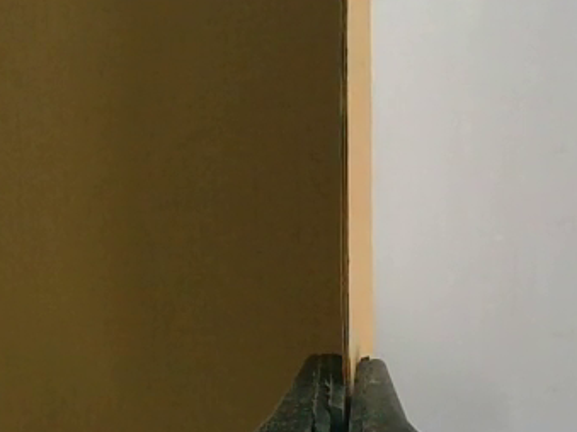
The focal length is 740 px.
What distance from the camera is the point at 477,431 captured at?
57.4cm

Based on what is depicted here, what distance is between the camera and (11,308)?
0.226m

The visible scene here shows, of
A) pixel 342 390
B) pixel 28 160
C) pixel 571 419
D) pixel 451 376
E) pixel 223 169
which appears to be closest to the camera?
pixel 342 390

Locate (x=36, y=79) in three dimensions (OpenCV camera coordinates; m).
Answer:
(-0.070, -0.038, 0.220)

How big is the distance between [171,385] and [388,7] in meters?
0.384

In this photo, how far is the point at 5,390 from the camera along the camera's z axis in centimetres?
22.7

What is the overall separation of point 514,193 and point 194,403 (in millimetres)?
364

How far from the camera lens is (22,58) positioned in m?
0.221

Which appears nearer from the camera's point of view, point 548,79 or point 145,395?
point 145,395

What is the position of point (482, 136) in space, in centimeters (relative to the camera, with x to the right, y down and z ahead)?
(13.7, -5.5, 51.3)

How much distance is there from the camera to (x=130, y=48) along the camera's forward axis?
0.209 metres

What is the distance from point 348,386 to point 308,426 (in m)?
0.023

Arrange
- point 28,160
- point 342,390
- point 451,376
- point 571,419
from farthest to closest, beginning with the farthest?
point 451,376 → point 571,419 → point 28,160 → point 342,390

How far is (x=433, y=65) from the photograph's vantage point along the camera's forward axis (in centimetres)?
51.8

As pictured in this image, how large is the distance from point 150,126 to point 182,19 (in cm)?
2.9

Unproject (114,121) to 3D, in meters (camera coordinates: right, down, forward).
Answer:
(-0.046, -0.025, 0.211)

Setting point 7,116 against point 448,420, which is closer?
point 7,116

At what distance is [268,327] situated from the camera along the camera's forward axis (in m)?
0.197

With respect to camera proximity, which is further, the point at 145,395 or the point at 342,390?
the point at 145,395

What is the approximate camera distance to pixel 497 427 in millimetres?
565

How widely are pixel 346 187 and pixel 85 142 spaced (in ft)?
0.257

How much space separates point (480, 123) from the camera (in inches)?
20.11

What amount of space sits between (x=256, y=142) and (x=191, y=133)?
0.019 m
